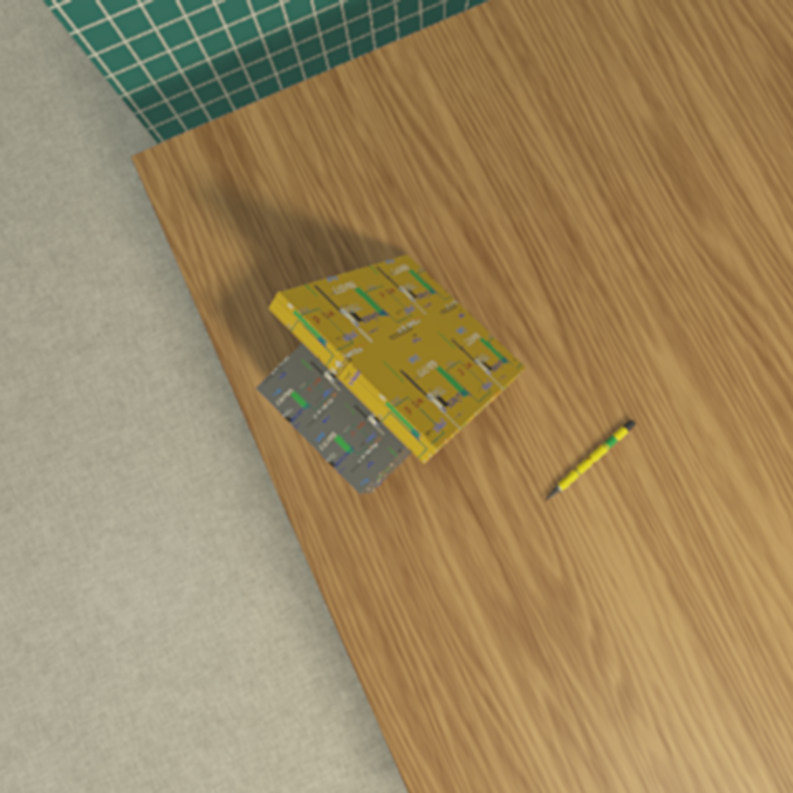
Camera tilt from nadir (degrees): 9
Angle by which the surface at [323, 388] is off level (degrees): 0
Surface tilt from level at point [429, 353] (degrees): 52
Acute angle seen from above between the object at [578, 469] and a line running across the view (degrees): 40
